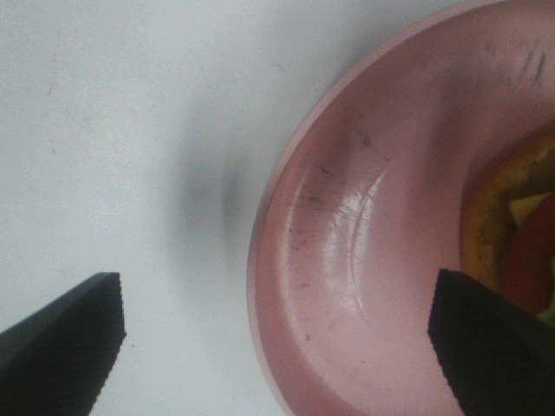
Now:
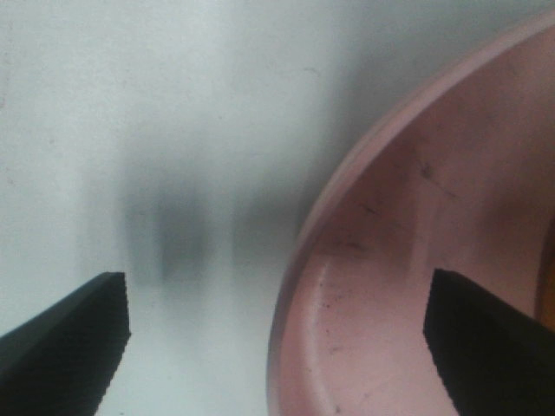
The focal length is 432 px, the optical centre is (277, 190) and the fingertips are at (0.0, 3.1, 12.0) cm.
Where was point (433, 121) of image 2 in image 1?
[367, 101]
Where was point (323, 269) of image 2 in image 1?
[291, 217]
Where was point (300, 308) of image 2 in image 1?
[274, 250]
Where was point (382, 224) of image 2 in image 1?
[335, 182]
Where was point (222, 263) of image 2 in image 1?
[215, 215]
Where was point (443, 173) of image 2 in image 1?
[380, 142]
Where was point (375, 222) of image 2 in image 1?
[330, 180]
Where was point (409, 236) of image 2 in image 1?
[357, 192]
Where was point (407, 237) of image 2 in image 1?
[355, 192]
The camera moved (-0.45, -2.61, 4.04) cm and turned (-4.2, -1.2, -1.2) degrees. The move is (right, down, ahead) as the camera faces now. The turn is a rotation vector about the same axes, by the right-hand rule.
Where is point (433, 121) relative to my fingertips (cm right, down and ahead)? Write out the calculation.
Match in image 1: (367, 101)
Lens distortion: small
With the camera's turn undone = (367, 101) rotated by (4.2, 1.2, 1.2) degrees = (380, 69)
Disparity in x = 380 - 433 = -53 px
Pixels from centre = 380 - 277 = 103 px
Depth = (focal length × move right - pixels from centre × move ahead) / disparity = (432 × (-0.45) - 103 × 4.04) / (-53) = (-194.4 - 416.12) / (-53) = -610.52 / (-53) = 11.5 cm
Right of the camera = (x - centre x) × depth / focal length = (433 - 277) × 11.5 / 432 = 4.2 cm
Down from the camera = (y - centre y) × depth / focal length = (121 - 190) × 11.5 / 432 = -1.8 cm
Offset = (right, down, depth) - fingertips = (4.2, -1.8, 11.5) - (0.0, 3.1, 12.0) = (4.2, -4.9, -0.5) cm
Between the fingers? no
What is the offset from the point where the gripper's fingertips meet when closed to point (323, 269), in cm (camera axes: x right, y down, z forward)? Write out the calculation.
Match in image 1: (291, 217)
Lens distortion: small
With the camera's turn undone = (291, 217) rotated by (4.2, 1.2, 1.2) degrees = (300, 186)
Disparity in y = 186 - 269 = -83 px
Pixels from centre = 186 - 190 = -4 px
Depth = (focal length × move down - pixels from centre × move ahead) / disparity = (432 × (-2.61) - (-4) × 4.04) / (-83) = (-1127.52 - (-16.16)) / (-83) = -1111.36 / (-83) = 13.4 cm
Right of the camera = (x - centre x) × depth / focal length = (323 - 277) × 13.4 / 432 = 1.4 cm
Down from the camera = (y - centre y) × depth / focal length = (269 - 190) × 13.4 / 432 = 2.5 cm
Offset = (right, down, depth) - fingertips = (1.4, 2.5, 13.4) - (0.0, 3.1, 12.0) = (1.4, -0.6, 1.4) cm
Between the fingers? maybe
